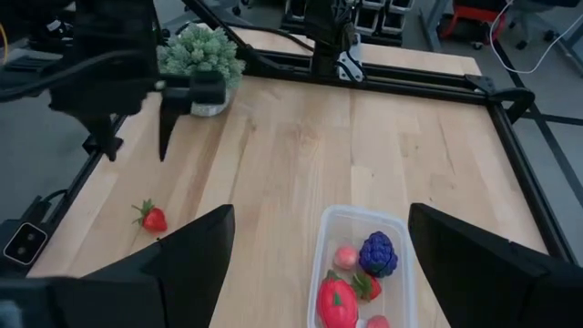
For the tool tip to get to the pink fruit @ (347, 254), move it 6.1 cm to the right, 19.0 cm down and 22.8 cm forward.
From the hand's current position, the small strawberry @ (365, 285) is to the right.
The sideways correction needed to align the end effector with the large red fruit @ (337, 308) is 3.9 cm to the right.
For the fingertips to be even with the large red fruit @ (337, 308), the arm must advance 15.9 cm.
Counting only the direction the gripper points, the small strawberry @ (365, 285) is ahead of the jaw tips by 19.3 cm.
In the gripper's camera frame, the direction toward the small strawberry @ (365, 285) is down.
